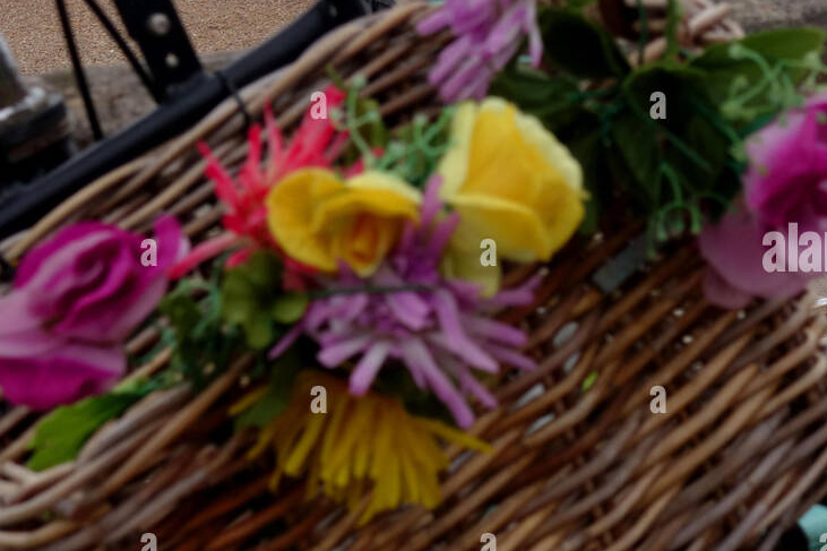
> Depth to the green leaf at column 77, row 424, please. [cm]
92
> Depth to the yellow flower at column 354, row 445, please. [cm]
91
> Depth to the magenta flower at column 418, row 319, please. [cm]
88
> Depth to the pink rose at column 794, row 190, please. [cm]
94
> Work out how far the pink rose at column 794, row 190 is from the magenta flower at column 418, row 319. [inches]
6
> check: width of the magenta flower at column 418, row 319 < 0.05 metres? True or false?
False.
